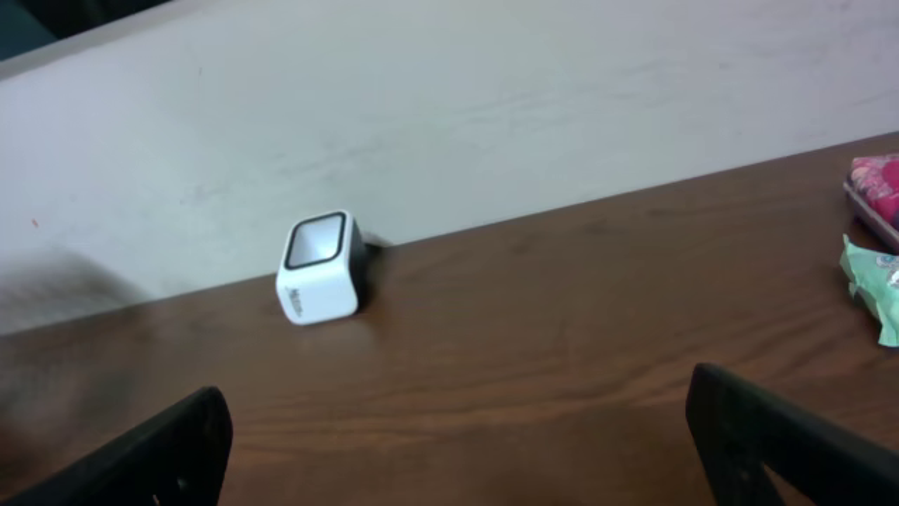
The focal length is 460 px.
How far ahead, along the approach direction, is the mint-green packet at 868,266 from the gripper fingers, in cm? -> 20.7
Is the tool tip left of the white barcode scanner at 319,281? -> No.
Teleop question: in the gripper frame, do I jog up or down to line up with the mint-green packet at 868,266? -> down
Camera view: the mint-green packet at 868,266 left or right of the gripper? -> right
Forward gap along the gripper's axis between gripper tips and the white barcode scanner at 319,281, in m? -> 0.361
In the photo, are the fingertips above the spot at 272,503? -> Yes.
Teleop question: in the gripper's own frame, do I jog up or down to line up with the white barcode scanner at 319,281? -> down
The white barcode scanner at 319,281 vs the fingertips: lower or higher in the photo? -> Higher.
